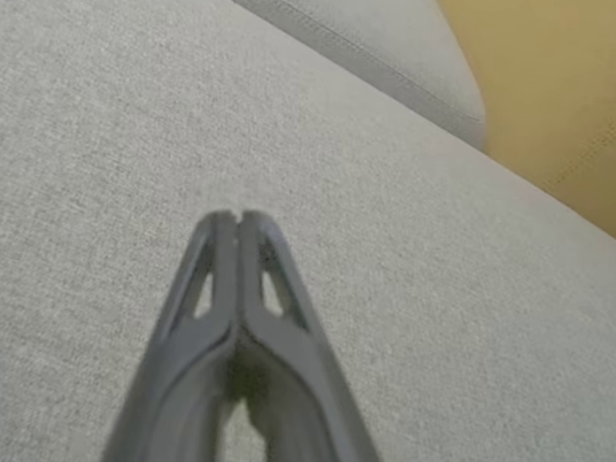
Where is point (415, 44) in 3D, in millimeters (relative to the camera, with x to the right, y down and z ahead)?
(117, -205, 723)

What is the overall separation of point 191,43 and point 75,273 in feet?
0.58

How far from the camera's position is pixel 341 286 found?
0.28 m

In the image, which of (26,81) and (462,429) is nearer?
(26,81)

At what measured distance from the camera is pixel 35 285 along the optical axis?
0.626 feet

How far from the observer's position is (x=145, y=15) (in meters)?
0.33

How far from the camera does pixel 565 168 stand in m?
0.77

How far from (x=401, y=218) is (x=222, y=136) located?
0.359 feet

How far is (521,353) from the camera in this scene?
33.8 centimetres

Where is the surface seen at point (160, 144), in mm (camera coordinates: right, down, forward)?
(-61, -36, 264)

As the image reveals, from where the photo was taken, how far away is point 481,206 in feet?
1.42

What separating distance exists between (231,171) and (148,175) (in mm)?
45

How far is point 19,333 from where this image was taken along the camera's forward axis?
18.0 cm

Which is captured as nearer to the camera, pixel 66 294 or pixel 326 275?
pixel 66 294

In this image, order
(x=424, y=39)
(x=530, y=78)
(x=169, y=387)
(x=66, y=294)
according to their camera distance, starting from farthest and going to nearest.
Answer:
1. (x=530, y=78)
2. (x=424, y=39)
3. (x=66, y=294)
4. (x=169, y=387)

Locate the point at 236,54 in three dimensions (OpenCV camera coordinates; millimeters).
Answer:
(-41, -101, 367)

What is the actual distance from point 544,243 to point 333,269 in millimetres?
226

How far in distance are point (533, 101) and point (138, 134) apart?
654mm

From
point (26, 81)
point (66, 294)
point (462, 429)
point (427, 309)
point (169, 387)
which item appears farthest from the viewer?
point (427, 309)

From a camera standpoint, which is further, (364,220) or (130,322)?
(364,220)

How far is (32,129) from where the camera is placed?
225 mm

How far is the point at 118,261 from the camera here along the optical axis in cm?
21.6

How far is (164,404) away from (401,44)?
678mm
